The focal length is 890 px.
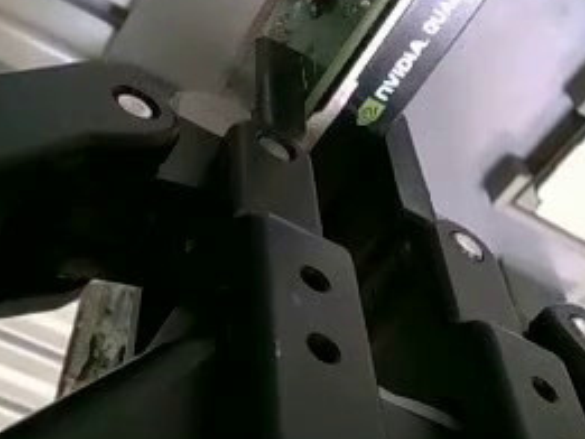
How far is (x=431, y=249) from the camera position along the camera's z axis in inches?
4.57

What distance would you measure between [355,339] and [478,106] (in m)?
0.234

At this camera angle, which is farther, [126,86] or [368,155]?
[368,155]

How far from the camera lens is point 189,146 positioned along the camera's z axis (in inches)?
4.46

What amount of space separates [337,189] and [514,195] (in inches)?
7.60

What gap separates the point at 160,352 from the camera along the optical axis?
0.084m

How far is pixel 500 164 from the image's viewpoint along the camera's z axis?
0.321 meters

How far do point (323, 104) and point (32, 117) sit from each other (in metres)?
0.051

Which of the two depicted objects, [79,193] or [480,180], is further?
[480,180]

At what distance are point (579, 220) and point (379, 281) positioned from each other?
217 millimetres

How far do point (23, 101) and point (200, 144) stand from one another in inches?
1.02

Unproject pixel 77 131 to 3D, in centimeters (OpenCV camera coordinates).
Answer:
(-2.4, -1.0, 9.7)

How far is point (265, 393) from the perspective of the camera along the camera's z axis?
73mm

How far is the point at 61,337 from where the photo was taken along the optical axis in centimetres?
38.1

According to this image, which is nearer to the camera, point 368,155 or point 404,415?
point 404,415

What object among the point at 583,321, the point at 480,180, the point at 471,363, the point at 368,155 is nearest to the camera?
the point at 471,363

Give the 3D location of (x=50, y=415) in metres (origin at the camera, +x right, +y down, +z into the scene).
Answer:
(-0.019, 0.015, 0.071)

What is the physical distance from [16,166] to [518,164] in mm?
257

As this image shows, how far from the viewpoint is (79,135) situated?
0.097 m

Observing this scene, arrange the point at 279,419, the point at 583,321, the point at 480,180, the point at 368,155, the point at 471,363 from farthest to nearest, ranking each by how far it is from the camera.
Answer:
1. the point at 480,180
2. the point at 368,155
3. the point at 583,321
4. the point at 471,363
5. the point at 279,419

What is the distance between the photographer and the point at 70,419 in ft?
0.234

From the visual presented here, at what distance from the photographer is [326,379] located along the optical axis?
78mm

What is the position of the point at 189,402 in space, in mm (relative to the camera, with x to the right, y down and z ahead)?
(-9, 16, 79)
